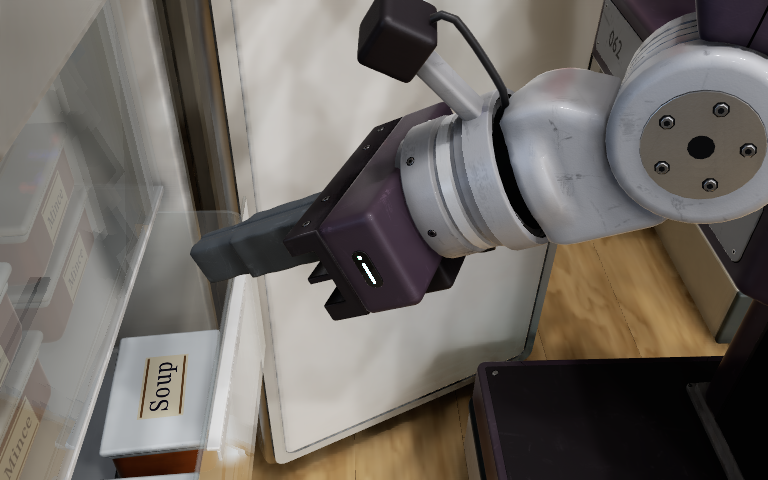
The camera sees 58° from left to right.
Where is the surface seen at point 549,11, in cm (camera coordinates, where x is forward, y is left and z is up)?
(83.8, -19.9, 27.5)

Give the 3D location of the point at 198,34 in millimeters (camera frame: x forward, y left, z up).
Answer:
(670, 178, 197)

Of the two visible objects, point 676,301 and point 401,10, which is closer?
point 401,10

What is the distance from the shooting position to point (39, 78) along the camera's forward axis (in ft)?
0.894

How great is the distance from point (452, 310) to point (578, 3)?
1.623 feet

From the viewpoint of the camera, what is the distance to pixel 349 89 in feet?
2.519

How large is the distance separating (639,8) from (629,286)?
3.397 feet

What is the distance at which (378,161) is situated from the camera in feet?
1.061

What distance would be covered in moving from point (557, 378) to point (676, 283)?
0.661 m

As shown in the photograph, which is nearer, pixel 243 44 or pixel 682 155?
pixel 682 155

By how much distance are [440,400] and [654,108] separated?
112.2cm

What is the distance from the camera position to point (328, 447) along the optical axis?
122.2cm

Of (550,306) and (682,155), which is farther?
(550,306)

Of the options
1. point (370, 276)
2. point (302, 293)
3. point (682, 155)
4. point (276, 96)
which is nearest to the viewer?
point (682, 155)

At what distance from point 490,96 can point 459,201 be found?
0.045 meters

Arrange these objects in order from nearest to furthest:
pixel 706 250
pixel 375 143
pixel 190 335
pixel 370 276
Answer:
pixel 370 276 < pixel 375 143 < pixel 190 335 < pixel 706 250

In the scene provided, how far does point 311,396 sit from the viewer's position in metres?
1.069

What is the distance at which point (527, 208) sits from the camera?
11.03 inches

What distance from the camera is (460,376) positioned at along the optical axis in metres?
1.245

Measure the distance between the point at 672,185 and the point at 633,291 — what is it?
1.375 metres

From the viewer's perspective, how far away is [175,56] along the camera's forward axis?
0.836m

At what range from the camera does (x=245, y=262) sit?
376 mm

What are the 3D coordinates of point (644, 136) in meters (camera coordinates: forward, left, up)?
(0.241, -0.090, 0.036)
